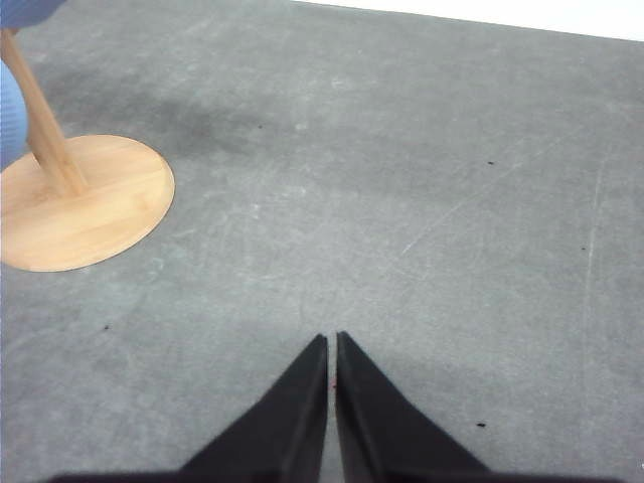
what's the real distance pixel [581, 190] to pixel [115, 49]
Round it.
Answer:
about 53 cm
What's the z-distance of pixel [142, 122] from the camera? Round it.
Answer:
about 45 cm
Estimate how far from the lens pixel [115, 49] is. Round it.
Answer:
about 54 cm
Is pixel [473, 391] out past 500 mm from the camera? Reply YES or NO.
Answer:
NO
